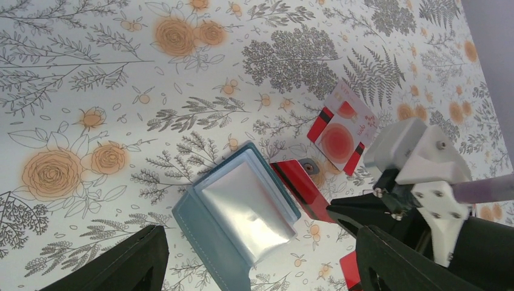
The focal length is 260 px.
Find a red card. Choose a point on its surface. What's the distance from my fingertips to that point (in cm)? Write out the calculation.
Where the fingertips would meet: at (263, 239), depth ≈ 9.5 cm
Red card: at (298, 193), depth ≈ 28.5 cm
Ahead = object depth − fingertip depth = 28.5 − 9.5 = 19.0 cm
Right of the fingertips ≈ 4.2 cm
Down from the fingertips ≈ 1.8 cm
Distance = √(ahead² + right² + down²) = √(19.0² + 4.2² + 1.8²) = 19.5 cm
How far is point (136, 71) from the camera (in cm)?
25.5
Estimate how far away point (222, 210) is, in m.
0.255
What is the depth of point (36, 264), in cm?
19.9
